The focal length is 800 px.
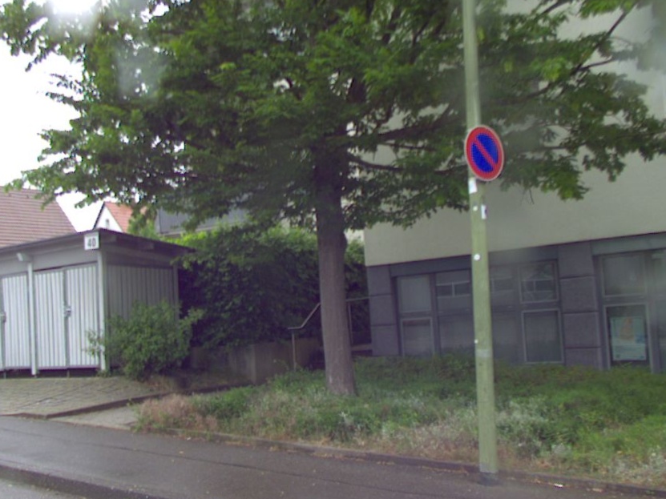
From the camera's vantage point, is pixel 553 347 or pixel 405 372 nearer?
pixel 405 372

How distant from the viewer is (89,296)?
12.3 meters

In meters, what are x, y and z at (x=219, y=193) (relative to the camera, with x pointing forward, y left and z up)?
(9.80, 1.41, 0.67)

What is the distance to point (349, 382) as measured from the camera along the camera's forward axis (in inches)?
351

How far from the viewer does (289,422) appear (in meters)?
8.06

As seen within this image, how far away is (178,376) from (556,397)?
5.75 meters

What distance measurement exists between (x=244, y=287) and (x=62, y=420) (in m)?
4.61

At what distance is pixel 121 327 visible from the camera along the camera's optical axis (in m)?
12.1

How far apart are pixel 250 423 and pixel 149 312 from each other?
14.3 feet

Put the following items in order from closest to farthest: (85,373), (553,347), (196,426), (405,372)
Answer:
(196,426) < (405,372) < (553,347) < (85,373)

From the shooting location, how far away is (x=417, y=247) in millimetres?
13328

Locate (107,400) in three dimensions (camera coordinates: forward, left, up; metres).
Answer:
(10.61, 3.10, -2.02)

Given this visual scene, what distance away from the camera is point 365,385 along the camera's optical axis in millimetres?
9028

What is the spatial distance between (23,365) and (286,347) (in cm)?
460

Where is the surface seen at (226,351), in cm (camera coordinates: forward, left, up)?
(1352, 184, -170)

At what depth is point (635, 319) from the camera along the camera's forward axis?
11887 millimetres

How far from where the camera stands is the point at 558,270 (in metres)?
12.4

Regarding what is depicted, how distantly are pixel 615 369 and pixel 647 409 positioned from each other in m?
2.76

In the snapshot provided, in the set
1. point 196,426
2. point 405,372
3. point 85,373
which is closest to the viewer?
point 196,426

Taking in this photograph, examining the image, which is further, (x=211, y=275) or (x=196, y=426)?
(x=211, y=275)

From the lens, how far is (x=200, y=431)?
814 centimetres

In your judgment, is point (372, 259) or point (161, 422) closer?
point (161, 422)

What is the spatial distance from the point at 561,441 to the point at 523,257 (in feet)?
18.4
